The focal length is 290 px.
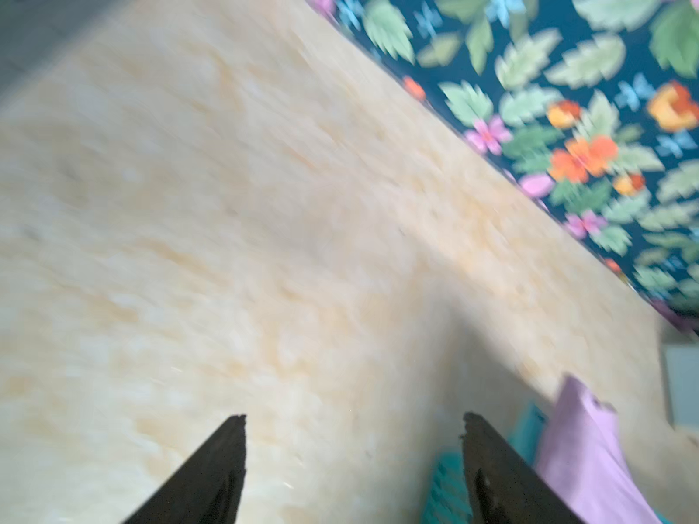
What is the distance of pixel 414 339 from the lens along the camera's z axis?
309 mm

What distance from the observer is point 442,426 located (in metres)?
0.296

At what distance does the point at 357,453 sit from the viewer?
0.844 ft

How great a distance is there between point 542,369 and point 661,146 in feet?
1.044

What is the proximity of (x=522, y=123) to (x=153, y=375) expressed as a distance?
51.1 centimetres

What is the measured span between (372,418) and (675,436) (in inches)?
23.60

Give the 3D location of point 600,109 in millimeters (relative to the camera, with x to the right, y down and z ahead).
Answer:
(324, -184, 362)

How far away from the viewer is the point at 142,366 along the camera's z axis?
214 mm

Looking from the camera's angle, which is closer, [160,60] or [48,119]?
[48,119]

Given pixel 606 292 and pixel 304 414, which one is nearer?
pixel 304 414

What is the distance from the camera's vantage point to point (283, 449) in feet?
0.774

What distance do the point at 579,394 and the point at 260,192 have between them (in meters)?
0.315

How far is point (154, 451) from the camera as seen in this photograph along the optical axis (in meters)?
0.206

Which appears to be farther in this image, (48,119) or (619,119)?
(619,119)

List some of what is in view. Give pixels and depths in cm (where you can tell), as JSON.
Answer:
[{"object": "lilac cloth", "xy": [590, 454], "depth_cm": 20.1}, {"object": "basket wall", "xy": [449, 486]}]

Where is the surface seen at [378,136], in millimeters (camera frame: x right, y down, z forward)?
(37, -146, 361)

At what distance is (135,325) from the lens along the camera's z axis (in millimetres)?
219

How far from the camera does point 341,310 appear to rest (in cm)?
28.4
